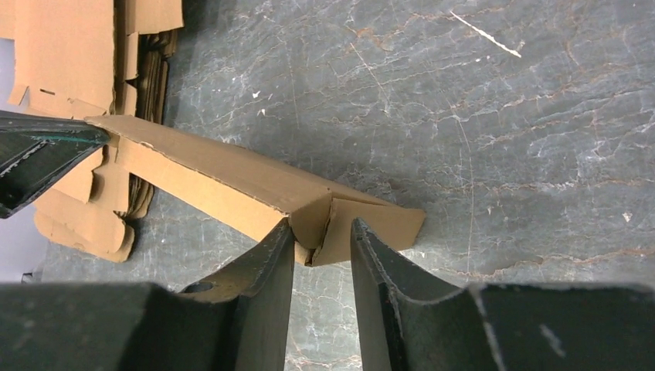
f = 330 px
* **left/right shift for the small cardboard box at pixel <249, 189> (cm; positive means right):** -3.5
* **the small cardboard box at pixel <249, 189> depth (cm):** 16.1
